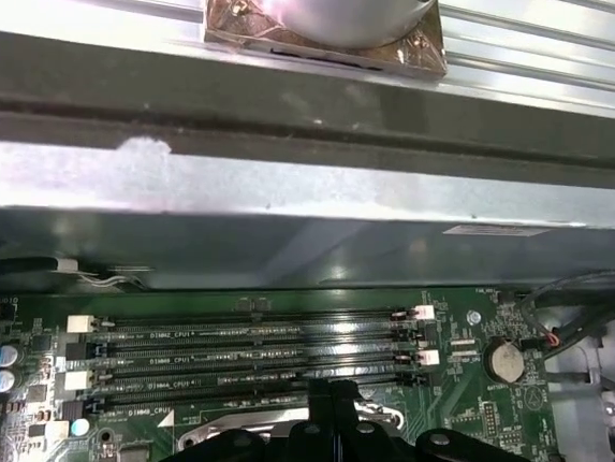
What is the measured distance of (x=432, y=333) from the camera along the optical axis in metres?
0.199

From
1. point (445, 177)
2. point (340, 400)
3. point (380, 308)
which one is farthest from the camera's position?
point (380, 308)

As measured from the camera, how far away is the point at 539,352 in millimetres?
234

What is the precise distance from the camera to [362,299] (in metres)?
0.209

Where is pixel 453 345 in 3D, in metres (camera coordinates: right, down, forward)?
(0.076, 0.059, 0.220)

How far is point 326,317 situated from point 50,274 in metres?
0.116

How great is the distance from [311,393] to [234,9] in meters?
0.215

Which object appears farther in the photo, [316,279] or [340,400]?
[316,279]

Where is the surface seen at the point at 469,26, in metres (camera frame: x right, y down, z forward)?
(0.120, -0.151, 0.315)

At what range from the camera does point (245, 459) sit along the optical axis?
0.099 m

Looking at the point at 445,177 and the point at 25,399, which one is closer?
the point at 445,177

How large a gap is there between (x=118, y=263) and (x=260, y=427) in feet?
0.289

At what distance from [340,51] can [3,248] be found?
0.215 metres

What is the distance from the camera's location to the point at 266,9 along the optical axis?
0.251 metres

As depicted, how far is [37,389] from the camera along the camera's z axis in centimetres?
16.0

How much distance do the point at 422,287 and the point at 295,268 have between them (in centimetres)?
9.1

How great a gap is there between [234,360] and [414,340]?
0.084m

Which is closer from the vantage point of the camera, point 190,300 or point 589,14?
point 190,300

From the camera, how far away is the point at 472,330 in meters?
0.225

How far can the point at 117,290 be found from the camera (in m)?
0.176

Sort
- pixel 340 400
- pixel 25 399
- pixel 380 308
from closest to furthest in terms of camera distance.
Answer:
pixel 340 400, pixel 25 399, pixel 380 308

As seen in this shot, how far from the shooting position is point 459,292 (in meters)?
0.228

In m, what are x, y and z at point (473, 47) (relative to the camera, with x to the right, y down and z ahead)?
(0.121, -0.133, 0.311)
